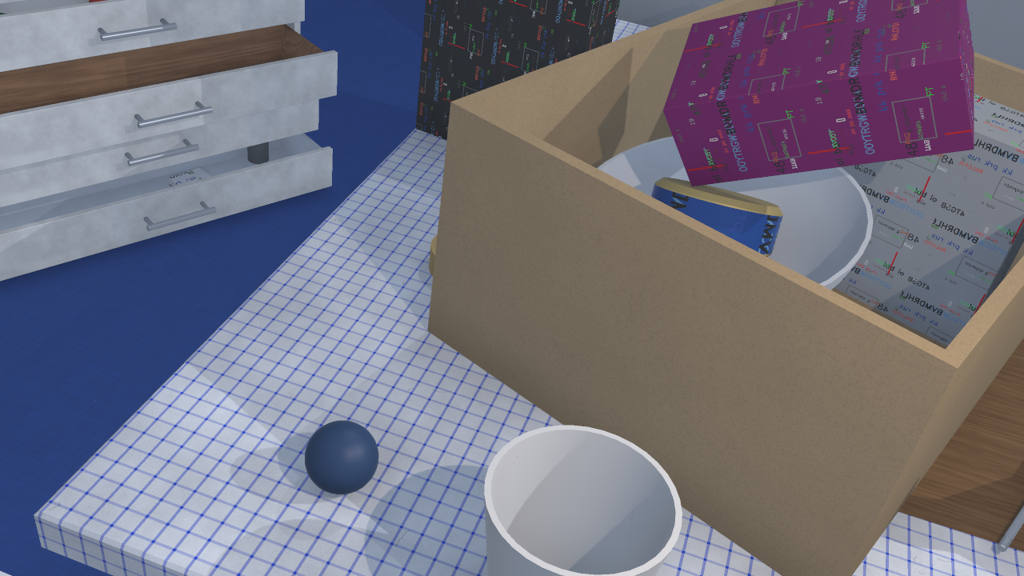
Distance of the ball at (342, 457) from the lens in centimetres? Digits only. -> 50.6
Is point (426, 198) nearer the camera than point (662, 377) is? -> Nope
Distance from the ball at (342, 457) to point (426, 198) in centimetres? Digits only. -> 32.4
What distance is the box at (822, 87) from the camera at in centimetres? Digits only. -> 53.9
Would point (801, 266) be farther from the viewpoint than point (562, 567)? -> Yep
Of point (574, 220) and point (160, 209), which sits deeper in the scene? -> point (160, 209)
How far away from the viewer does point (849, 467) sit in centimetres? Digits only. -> 46.8
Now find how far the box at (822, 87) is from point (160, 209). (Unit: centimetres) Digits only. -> 142.0
